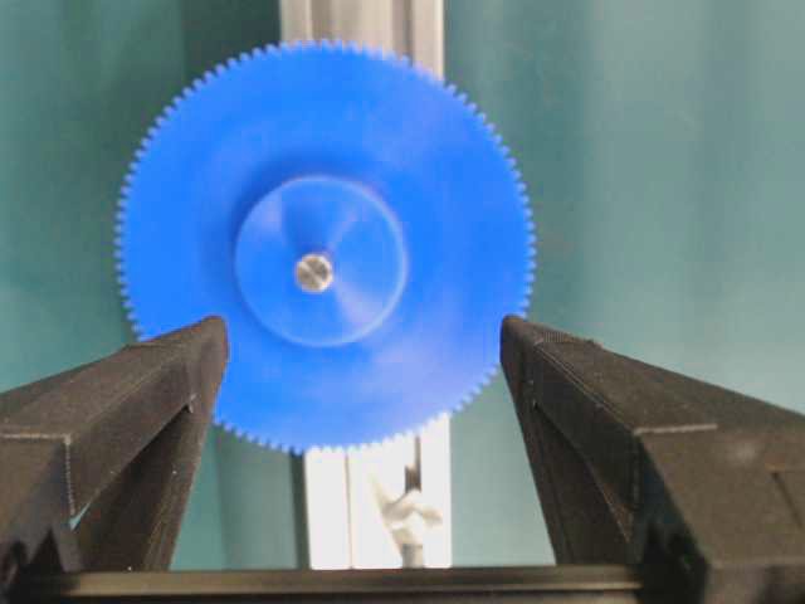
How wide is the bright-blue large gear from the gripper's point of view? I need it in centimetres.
My estimate is 15.0 centimetres.
